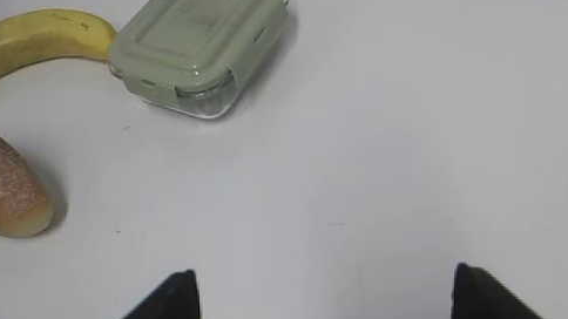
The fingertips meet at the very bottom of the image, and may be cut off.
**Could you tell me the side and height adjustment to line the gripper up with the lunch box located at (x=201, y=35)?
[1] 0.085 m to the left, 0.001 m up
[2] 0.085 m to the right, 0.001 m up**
[1] 0.085 m to the left, 0.001 m up

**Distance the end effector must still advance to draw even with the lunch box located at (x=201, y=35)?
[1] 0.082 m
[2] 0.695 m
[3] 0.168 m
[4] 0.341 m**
[4] 0.341 m

